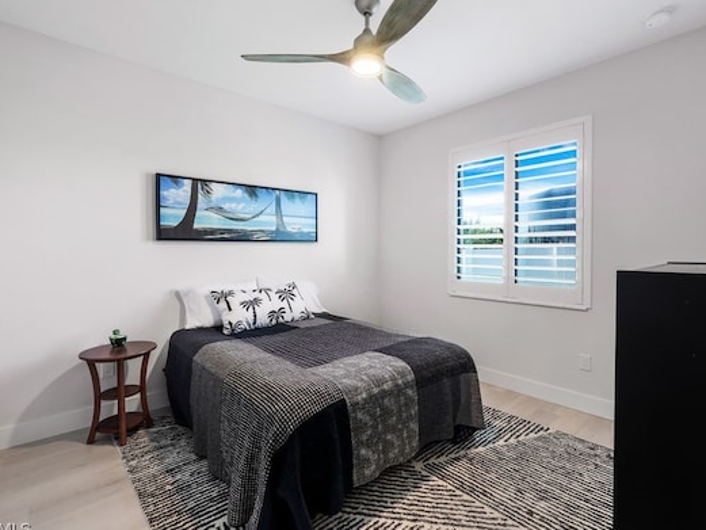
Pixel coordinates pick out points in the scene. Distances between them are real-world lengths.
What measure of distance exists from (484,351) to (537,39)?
8.31 feet

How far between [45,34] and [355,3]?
2.07m

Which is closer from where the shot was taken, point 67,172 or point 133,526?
point 133,526

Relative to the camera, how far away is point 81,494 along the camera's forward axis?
78.4 inches

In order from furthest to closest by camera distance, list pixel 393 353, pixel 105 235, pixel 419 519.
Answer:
pixel 105 235 > pixel 393 353 > pixel 419 519

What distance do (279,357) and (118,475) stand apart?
1.05 m

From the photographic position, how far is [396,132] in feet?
14.1

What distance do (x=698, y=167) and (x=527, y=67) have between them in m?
1.32

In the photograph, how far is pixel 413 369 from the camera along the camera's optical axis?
2.12 m

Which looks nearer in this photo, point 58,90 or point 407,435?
point 407,435

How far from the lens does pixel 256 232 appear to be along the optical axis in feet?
11.4

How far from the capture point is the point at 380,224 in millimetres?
4519

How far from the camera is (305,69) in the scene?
2.86 metres

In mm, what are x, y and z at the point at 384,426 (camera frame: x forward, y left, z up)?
(1932, -163, -825)

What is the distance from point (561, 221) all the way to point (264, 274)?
2607 millimetres

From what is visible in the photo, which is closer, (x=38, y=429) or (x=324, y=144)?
(x=38, y=429)

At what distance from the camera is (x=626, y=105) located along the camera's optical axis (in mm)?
2530

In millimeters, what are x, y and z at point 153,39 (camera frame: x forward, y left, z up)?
(2524, 1315, 1492)

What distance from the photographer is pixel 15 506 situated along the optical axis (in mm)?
1918

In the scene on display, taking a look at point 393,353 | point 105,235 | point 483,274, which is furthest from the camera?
point 483,274

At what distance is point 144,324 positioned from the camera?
2947 mm

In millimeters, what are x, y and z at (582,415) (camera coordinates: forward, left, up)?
(2736, -1710, -1120)

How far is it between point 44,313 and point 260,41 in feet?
7.51
